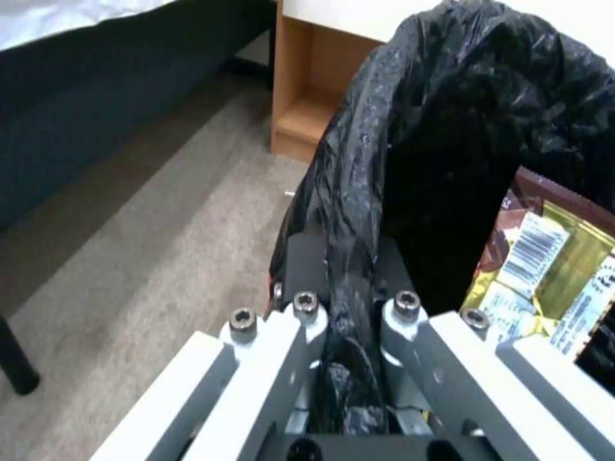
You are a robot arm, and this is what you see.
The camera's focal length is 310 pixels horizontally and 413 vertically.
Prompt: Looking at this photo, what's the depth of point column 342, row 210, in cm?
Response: 10.0 centimeters

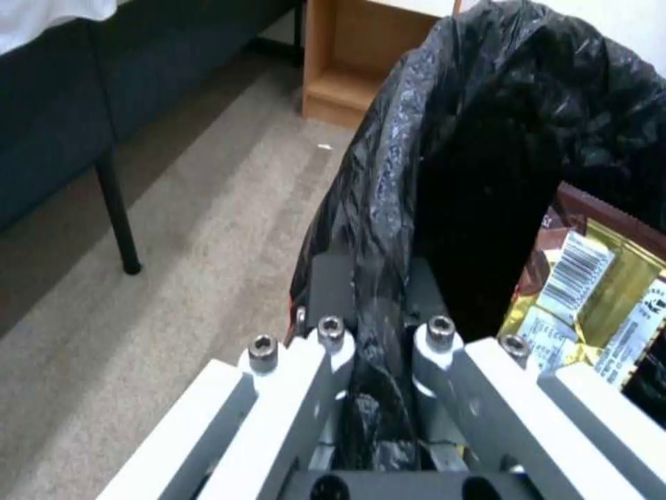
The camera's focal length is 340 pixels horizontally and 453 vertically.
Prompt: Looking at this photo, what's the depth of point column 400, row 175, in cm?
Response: 10.4 centimeters

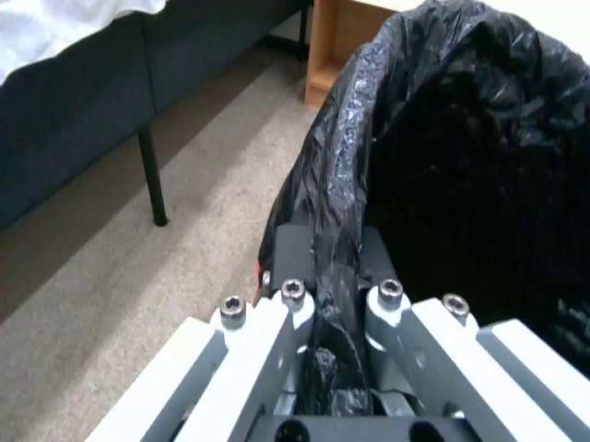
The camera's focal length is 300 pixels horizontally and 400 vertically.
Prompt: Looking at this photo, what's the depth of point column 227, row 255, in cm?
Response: 60.3 centimeters

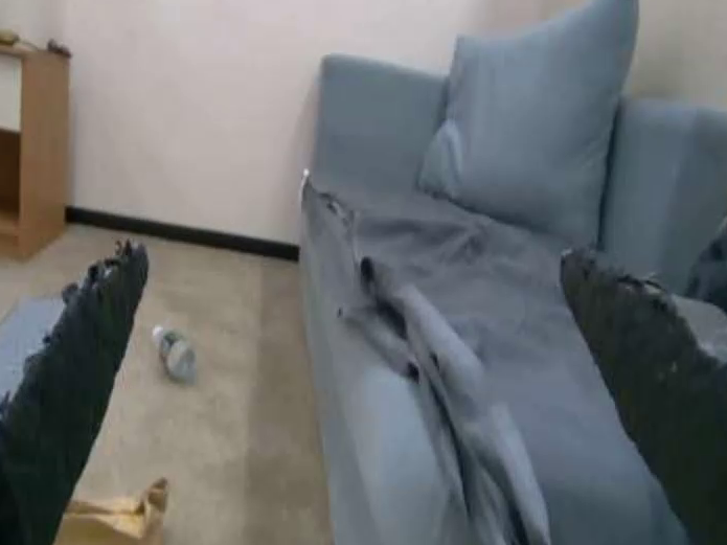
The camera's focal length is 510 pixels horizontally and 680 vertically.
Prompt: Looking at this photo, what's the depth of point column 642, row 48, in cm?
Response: 136.0 centimeters

